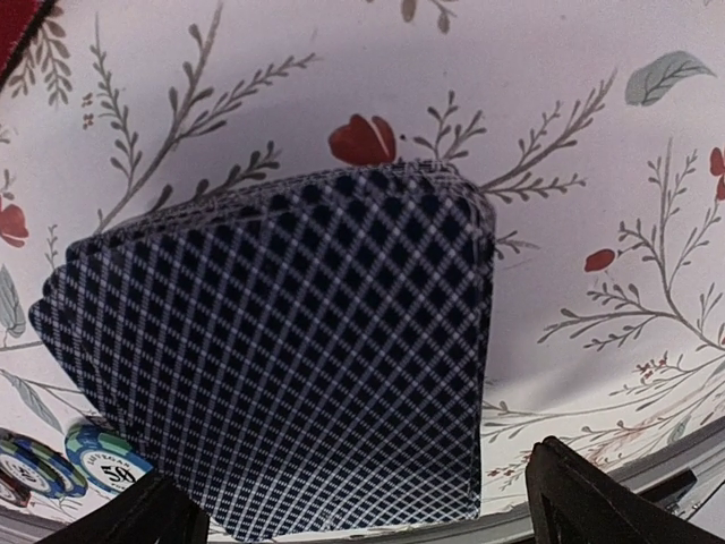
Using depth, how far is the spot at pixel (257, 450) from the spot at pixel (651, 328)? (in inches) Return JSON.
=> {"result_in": 4.4}
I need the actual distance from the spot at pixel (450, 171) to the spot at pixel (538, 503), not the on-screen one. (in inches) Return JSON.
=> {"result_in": 3.6}
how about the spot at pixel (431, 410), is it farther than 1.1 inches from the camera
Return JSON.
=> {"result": true}
